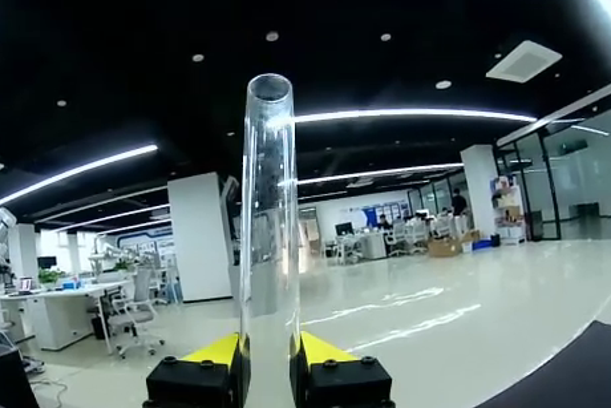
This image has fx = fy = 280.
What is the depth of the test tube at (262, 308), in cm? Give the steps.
Real span: about 2.2 cm
Edge pixels: (241, 308), (298, 308)
Span in pixels = 298 - 241 = 57 px
Depth = focal length * real span / span in pixels = 280 * 2.2 / 57 = 10.8 cm
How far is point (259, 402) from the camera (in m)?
0.10
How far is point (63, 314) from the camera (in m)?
2.78
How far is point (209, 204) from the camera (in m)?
5.05
